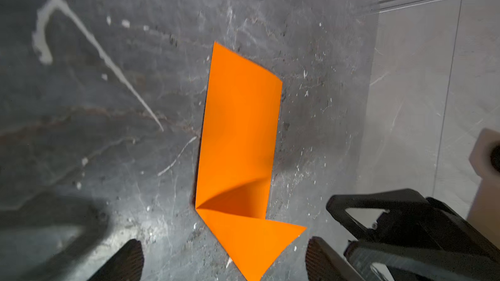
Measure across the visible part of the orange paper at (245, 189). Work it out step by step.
Physical size ~ 21.0 cm
Endpoints: (221, 45), (260, 278)
Size in pixels = sqrt((260 - 221)**2 + (278 - 45)**2) = 236 px
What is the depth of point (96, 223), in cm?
9.5
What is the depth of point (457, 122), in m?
0.564
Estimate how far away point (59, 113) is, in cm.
8.1
